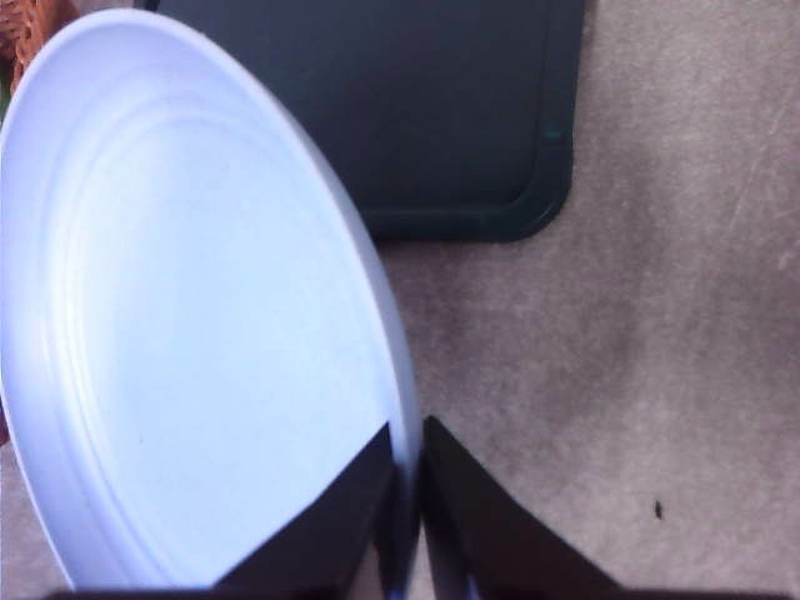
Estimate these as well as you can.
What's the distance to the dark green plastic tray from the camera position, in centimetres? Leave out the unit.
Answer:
23.5
